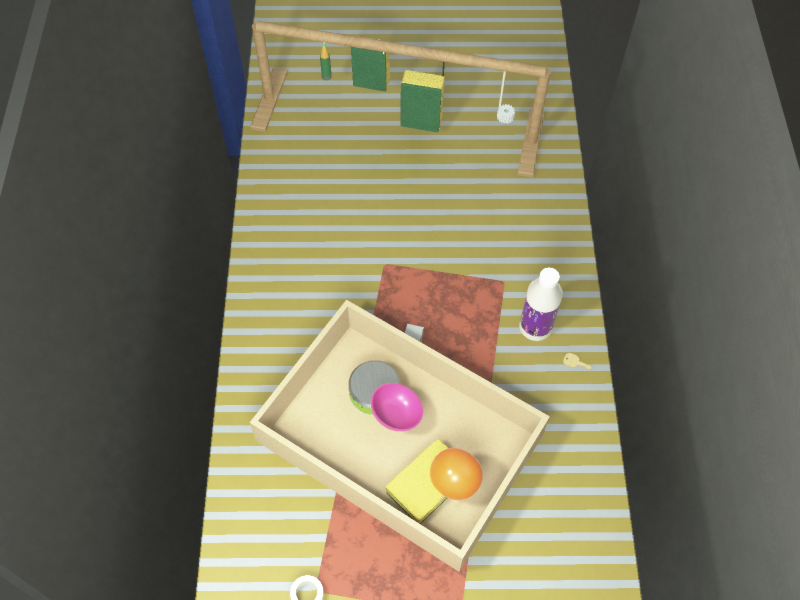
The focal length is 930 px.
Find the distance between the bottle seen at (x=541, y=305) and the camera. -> About 1.48 m.
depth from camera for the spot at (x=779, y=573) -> About 1.37 m.
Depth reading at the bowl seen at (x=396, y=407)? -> About 1.48 m.
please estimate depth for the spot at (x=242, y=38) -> About 3.14 m.
